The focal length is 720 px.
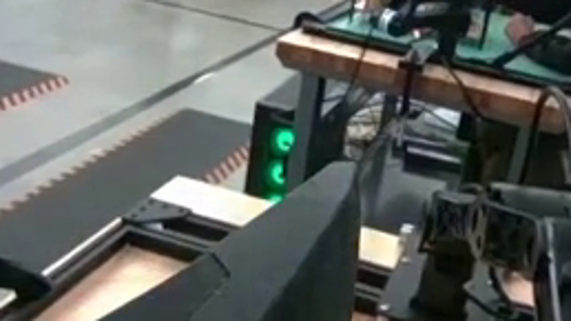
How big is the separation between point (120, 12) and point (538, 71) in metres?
3.77

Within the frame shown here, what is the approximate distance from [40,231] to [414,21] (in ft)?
4.98

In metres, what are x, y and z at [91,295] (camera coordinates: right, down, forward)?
(-0.191, 0.134, 0.805)

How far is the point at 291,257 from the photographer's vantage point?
7.5 centimetres

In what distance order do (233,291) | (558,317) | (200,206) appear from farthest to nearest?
(200,206) > (558,317) > (233,291)

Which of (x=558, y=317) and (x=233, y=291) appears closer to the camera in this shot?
(x=233, y=291)

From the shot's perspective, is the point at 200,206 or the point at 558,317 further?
the point at 200,206

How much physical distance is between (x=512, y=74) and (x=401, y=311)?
1.24 metres

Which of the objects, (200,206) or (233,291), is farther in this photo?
(200,206)

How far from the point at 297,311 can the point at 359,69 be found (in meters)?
1.81

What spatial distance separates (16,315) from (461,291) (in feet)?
1.43

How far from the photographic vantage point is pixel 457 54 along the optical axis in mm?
1914

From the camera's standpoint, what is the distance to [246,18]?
5.39 m

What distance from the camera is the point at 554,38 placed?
74.03 inches

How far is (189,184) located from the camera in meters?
1.04

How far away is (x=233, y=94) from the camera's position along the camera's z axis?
156.20 inches

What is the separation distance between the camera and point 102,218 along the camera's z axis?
2.73 metres

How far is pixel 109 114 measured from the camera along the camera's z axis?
11.759ft

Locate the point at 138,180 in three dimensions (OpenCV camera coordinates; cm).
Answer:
(-55.8, 6.8, 301.7)

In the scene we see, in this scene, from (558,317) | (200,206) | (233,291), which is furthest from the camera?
(200,206)

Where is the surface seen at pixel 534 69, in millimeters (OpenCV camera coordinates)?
(691, -248, 1906)

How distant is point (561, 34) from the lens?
6.122 ft

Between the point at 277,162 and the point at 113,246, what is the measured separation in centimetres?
157.1
